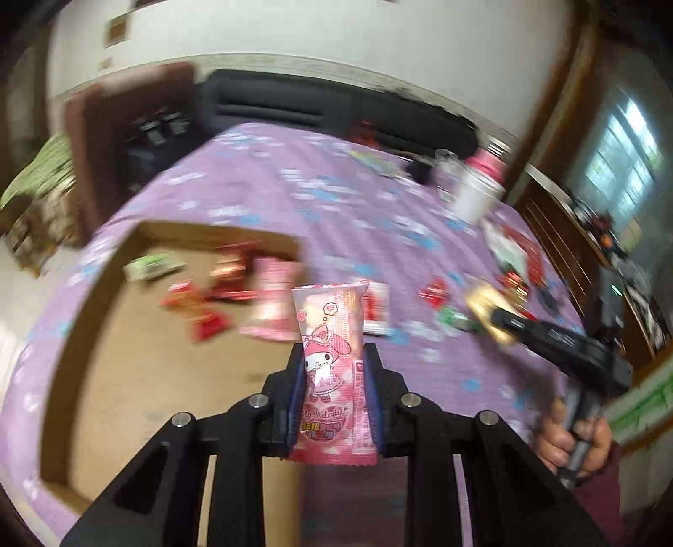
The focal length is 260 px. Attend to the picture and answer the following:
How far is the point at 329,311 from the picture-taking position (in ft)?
0.42

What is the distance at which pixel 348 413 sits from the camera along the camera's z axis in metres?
0.10

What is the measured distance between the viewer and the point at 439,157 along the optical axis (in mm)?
1330

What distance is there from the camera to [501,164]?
468 mm

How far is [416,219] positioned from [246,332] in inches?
13.54

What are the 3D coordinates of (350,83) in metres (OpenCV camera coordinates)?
(0.096, -1.245, 1.261)

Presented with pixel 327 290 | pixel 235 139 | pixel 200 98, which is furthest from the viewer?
pixel 200 98

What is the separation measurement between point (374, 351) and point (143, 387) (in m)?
0.19

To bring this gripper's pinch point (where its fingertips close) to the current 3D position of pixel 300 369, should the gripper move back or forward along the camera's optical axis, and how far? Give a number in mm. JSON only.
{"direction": "back", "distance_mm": 30}

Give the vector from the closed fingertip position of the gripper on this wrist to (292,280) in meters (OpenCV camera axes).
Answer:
(-0.042, -0.038, 0.124)

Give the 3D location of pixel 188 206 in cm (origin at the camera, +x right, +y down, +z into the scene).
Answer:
(-20.8, -10.9, 31.3)

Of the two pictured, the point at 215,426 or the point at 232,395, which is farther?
the point at 232,395

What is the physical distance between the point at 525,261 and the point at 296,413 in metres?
0.52

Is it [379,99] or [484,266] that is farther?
[379,99]

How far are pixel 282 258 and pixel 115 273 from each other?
192 millimetres

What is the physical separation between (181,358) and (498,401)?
1.088 ft

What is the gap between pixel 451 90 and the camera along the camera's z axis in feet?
3.98

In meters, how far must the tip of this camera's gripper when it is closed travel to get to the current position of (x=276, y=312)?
0.11

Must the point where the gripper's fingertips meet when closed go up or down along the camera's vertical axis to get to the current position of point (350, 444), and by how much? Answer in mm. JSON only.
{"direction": "down", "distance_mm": 28}

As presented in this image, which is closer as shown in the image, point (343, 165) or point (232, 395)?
point (232, 395)

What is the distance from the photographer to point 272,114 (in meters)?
1.19

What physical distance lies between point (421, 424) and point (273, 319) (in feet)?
0.59

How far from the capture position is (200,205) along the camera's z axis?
0.32 metres

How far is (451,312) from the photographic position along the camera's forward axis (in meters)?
0.30

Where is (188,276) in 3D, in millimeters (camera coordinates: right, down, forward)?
(-154, -7, 242)

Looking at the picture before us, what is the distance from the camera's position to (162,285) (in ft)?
0.74

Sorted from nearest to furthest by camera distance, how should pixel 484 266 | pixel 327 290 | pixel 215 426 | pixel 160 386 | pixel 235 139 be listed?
1. pixel 215 426
2. pixel 327 290
3. pixel 160 386
4. pixel 484 266
5. pixel 235 139
